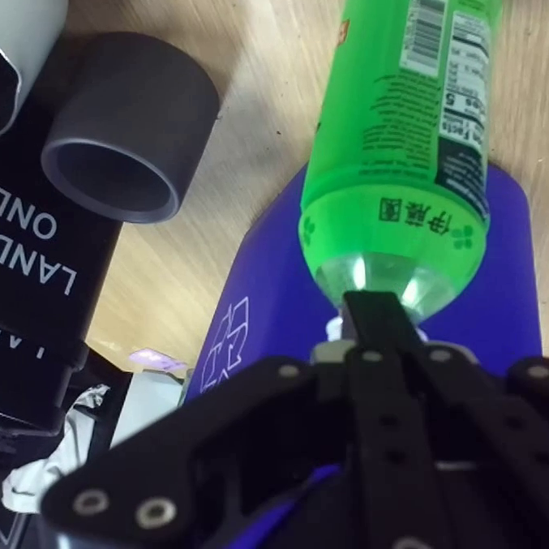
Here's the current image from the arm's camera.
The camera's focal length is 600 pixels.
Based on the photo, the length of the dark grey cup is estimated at 4.6 in.
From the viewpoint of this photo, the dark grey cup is 13.0 in away.
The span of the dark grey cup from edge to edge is 3.3 in.
